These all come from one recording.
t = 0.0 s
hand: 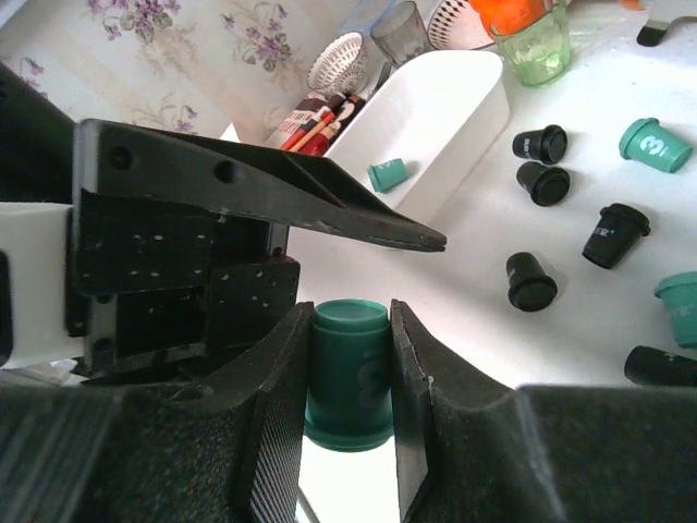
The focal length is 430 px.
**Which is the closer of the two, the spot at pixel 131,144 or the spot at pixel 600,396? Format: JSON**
{"result": "spot at pixel 600,396"}

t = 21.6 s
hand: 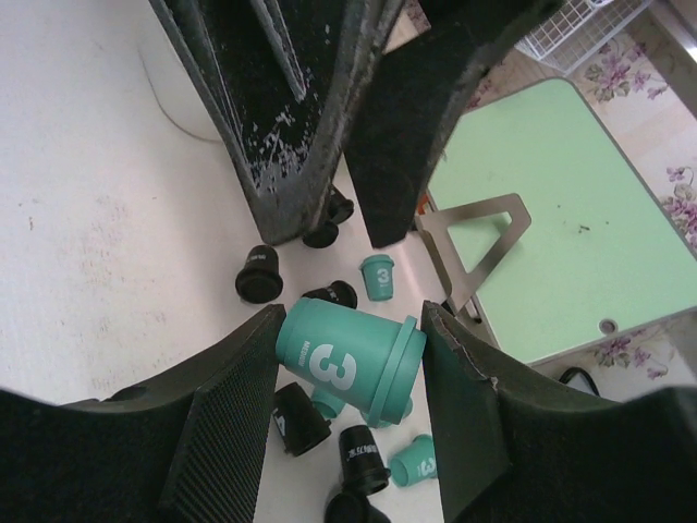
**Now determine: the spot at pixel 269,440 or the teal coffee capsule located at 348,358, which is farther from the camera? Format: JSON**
{"result": "spot at pixel 269,440"}

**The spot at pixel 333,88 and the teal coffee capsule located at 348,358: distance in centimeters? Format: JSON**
{"result_cm": 7.4}

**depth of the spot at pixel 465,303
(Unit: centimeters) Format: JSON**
{"result_cm": 51.3}

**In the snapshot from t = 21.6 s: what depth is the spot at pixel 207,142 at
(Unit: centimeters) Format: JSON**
{"result_cm": 39.8}

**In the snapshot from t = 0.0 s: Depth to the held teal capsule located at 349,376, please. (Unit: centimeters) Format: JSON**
{"result_cm": 11.6}

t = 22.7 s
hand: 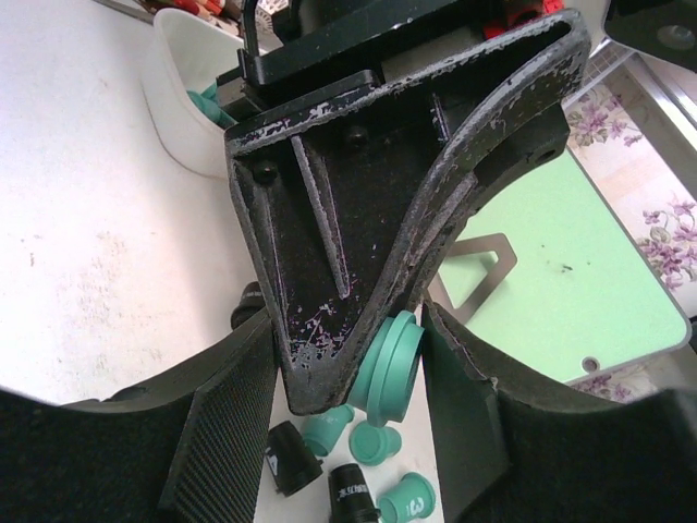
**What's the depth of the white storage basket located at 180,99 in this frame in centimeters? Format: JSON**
{"result_cm": 34.5}

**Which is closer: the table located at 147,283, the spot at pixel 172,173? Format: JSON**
{"result": "table located at 147,283"}

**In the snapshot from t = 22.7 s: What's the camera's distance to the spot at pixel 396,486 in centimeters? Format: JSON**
{"result_cm": 35.8}

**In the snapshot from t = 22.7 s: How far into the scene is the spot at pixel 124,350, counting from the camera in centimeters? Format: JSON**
{"result_cm": 27.4}

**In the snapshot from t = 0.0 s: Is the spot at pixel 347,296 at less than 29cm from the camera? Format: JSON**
{"result": false}

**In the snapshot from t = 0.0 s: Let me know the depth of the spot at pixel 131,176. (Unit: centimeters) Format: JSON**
{"result_cm": 13.1}

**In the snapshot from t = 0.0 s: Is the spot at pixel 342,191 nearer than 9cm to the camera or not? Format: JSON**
{"result": false}

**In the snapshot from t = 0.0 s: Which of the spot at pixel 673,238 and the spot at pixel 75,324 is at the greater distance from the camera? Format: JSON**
{"result": "spot at pixel 673,238"}

